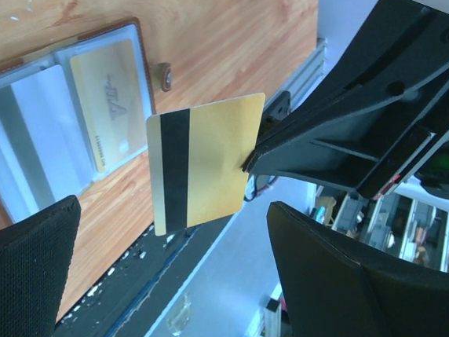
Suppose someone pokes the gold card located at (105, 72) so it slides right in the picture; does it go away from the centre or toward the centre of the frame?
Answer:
toward the centre
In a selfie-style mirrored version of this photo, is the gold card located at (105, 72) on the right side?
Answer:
yes
